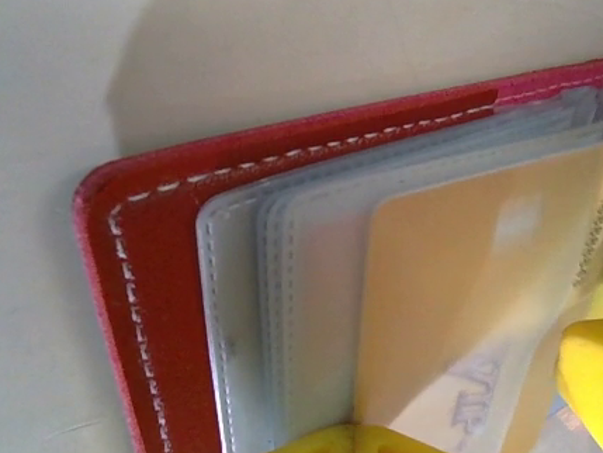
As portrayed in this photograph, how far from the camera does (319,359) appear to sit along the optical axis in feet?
0.26

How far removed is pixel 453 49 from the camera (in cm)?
7.6

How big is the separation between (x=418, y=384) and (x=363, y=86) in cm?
5.4

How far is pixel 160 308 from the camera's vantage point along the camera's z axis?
0.07 metres

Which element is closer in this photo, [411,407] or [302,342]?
[302,342]

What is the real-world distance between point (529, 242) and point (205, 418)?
0.06 metres

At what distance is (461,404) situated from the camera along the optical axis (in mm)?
108

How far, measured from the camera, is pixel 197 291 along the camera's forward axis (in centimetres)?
6.6

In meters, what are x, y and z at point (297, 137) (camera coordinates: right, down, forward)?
(0.000, -0.010, 0.065)

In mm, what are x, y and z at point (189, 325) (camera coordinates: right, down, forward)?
(-14, 12, 68)

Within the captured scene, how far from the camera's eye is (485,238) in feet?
0.28

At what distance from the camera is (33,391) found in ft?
0.22

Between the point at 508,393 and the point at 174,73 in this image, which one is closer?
the point at 174,73

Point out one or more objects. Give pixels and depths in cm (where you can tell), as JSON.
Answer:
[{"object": "clear sleeves", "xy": [274, 305]}, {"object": "red folding leather card holder", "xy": [153, 320], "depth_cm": 6.5}]

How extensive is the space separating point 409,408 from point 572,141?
54mm

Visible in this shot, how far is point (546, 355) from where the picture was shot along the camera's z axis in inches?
4.65

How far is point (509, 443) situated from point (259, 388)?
85 millimetres

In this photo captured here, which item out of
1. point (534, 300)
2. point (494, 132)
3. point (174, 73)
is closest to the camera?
point (174, 73)
